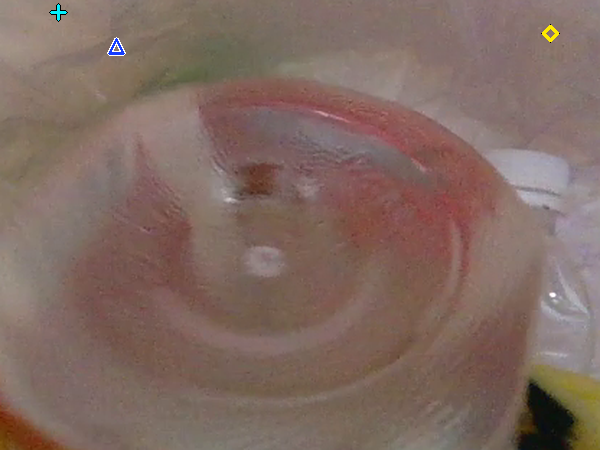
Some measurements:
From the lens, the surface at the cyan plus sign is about 24 centimetres away.
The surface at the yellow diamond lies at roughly 22 centimetres from the camera.
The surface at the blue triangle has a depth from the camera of 24 centimetres.
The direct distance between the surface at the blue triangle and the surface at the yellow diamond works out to 18 centimetres.
